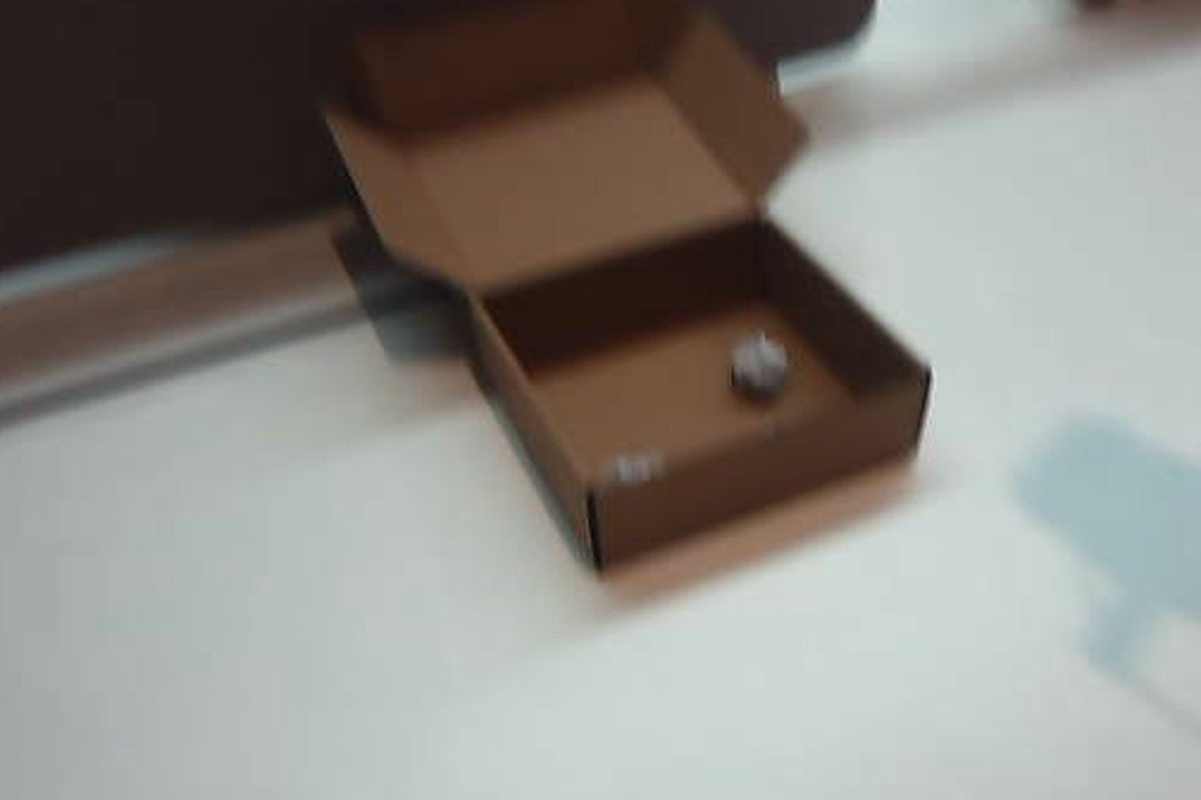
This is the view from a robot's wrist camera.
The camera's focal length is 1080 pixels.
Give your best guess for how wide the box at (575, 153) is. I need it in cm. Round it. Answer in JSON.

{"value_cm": 23}

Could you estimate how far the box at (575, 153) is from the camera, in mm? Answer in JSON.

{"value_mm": 737}

